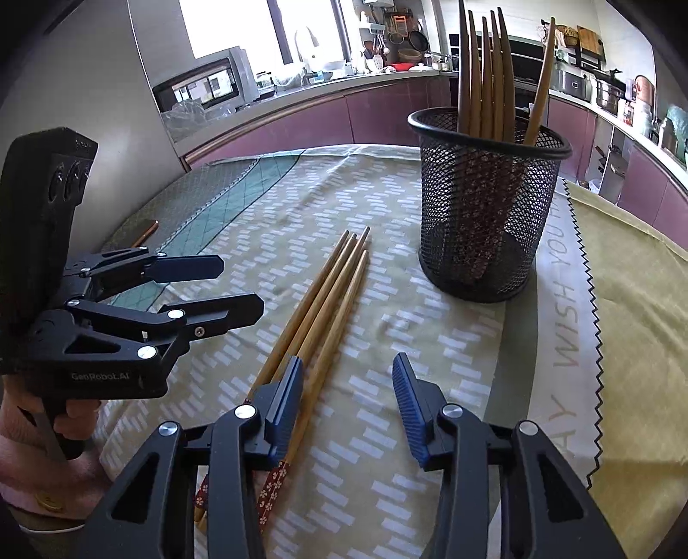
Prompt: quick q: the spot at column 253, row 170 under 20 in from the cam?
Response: Yes

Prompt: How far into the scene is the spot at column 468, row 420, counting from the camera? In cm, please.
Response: Its depth is about 7.2 cm.

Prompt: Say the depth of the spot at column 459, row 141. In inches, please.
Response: Looks like 3.3 in.

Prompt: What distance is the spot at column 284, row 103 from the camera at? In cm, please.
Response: The spot at column 284, row 103 sits about 66.6 cm away.

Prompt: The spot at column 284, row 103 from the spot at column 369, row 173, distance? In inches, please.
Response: Best guess: 26.1 in.

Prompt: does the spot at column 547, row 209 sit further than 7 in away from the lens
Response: No

